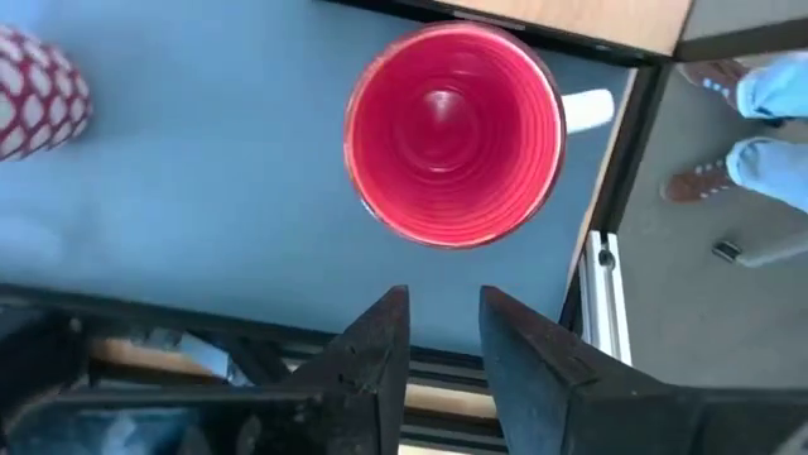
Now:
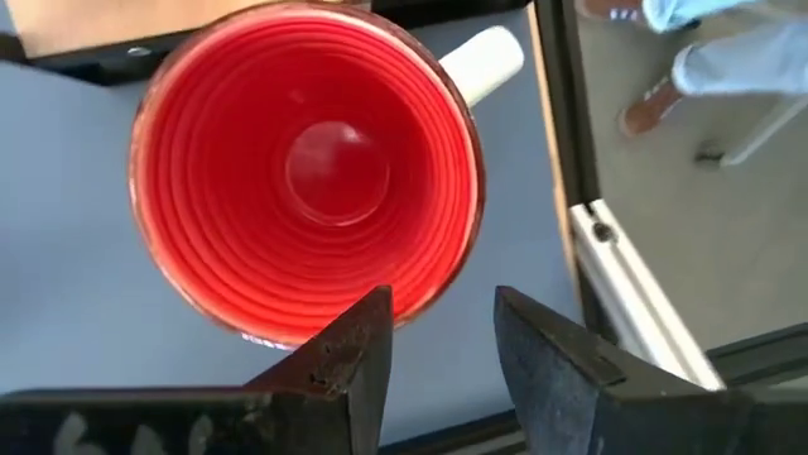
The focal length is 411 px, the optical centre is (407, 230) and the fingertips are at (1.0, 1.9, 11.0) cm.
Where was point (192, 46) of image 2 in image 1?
[431, 32]
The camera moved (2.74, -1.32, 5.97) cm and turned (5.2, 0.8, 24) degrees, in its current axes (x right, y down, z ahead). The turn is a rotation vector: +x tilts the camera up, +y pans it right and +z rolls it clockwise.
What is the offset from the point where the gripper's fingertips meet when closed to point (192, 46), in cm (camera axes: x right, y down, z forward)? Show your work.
In image 1: (431, 32)
Lens distortion: small
Without the rotation = (431, 32) rotated by (-5.2, -0.8, -24) degrees = (353, 83)
Parallax in x = 353 - 192 = 161 px
Pixels from centre = 353 - 407 = -54 px
Depth = (focal length × move right - pixels from centre × move ahead) / parallax = (411 × 2.74 - (-54) × 5.97) / 161 = (1126.14 - (-322.38)) / 161 = 1448.52 / 161 = 9.0 cm
Right of the camera = (x - centre x) × depth / focal length = (192 - 407) × 9.0 / 411 = -4.7 cm
Down from the camera = (y - centre y) × depth / focal length = (46 - 230) × 9.0 / 411 = -4.0 cm
Offset = (right, down, depth) - fingertips = (-4.7, -4.0, 9.0) - (1.0, 1.9, 11.0) = (-5.7, -5.9, -2.0) cm
If I closed now, would that point be between the fingertips? no
